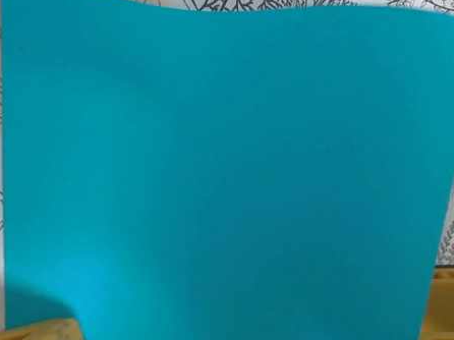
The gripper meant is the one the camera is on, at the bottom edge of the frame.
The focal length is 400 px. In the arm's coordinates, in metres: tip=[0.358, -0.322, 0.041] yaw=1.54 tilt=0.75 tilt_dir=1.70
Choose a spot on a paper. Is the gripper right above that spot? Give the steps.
Paper: at (234, 194)
Where the gripper would land: (228, 299)
Offset right in the picture ≈ 0.006 m
Offset up in the picture ≈ 0.028 m
Picture right, in the arm's axes = (cos(yaw), sin(yaw)) = (cos(1.54), sin(1.54)) = (0.031, 1.000)
Picture up, in the arm's axes = (-sin(yaw), cos(yaw)) = (-1.000, 0.031)
Move = offset right × picture right + offset up × picture up = 0.006 × (0.031, 1.000) + 0.028 × (-1.000, 0.031) = (-0.028, 0.007) m
Goal = tip + move = (0.358, -0.322) + (-0.028, 0.007) = (0.330, -0.315) m
Distance to move = √((-0.028)² + 0.007²) = 0.029 m
Lined up (within 0.02 m)? 0.029 ≥ 0.02, so no
